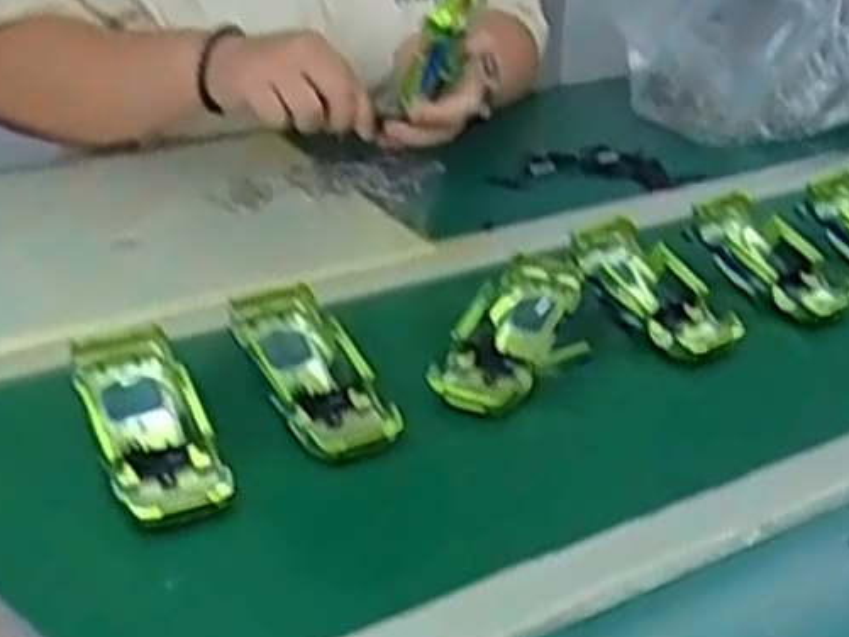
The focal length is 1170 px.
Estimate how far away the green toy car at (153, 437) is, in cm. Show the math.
Opposite edges: (116, 333), (184, 519)
Real span ≈ 10.3 cm
Span in pixels = sqrt((184 - 116)^2 + (519 - 333)^2) = 198 px
Depth = focal length * real span / span in pixels = 1170 * 10.3 / 198 = 60.9 cm
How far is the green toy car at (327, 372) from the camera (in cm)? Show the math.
Opposite edges: (260, 293), (365, 455)
Real span ≈ 11.0 cm
Span in pixels = sqrt((365 - 260)^2 + (455 - 293)^2) = 193 px
Depth = focal length * real span / span in pixels = 1170 * 11.0 / 193 = 66.7 cm
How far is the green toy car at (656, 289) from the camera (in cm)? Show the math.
Opposite edges: (589, 226), (719, 355)
Real span ≈ 12.2 cm
Span in pixels = sqrt((719 - 589)^2 + (355 - 226)^2) = 183 px
Depth = focal length * real span / span in pixels = 1170 * 12.2 / 183 = 78.0 cm
